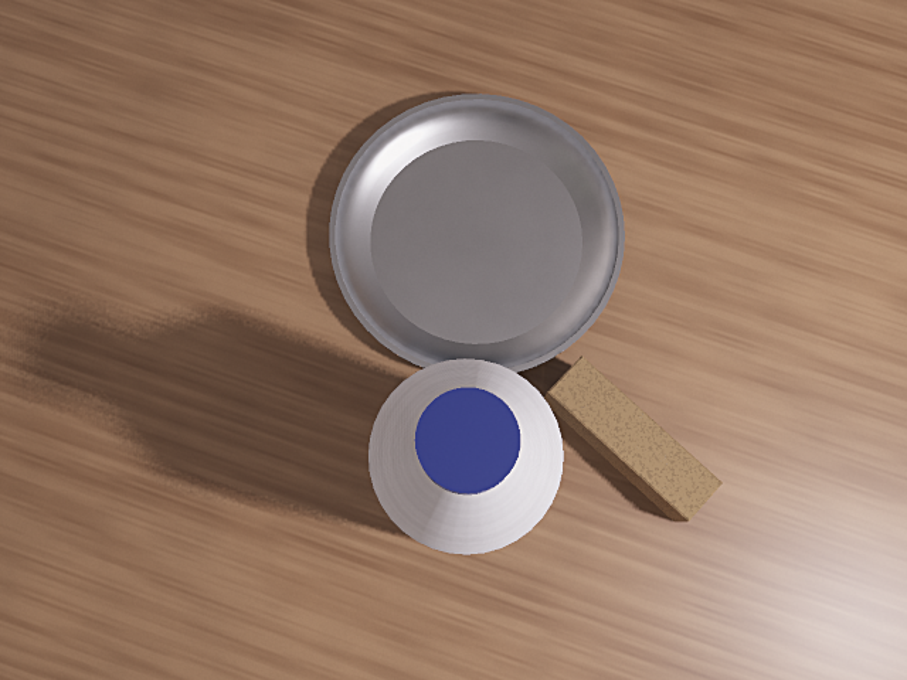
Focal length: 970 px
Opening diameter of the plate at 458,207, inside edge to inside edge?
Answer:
13.3 centimeters.
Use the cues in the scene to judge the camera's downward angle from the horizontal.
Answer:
79 deg.
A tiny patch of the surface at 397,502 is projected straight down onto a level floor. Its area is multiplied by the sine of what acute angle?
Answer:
29 deg.
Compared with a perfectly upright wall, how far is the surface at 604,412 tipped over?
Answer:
90 deg.
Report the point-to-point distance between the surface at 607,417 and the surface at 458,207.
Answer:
12.7 centimeters.
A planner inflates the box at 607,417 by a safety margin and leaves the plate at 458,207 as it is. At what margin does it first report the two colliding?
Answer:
0.7 centimeters.
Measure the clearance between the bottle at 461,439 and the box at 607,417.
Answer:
1.8 centimeters.
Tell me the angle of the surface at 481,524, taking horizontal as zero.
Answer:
61 deg.
